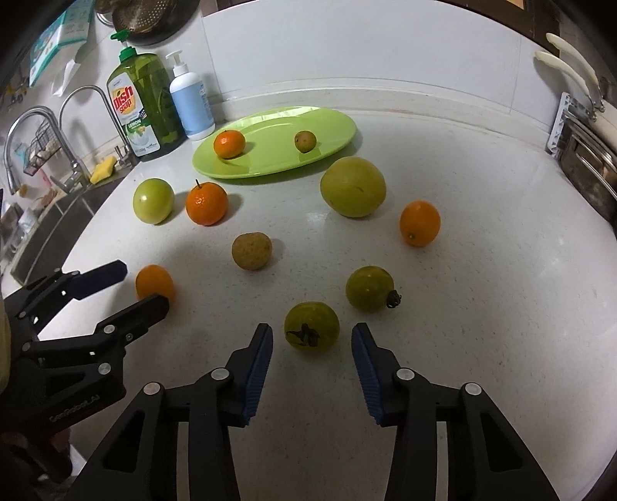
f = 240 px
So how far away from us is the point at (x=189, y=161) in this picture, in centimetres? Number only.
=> 30.7
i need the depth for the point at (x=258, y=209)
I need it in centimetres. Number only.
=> 21.1
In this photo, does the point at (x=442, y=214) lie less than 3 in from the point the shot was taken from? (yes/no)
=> no
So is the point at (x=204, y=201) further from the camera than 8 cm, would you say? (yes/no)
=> yes
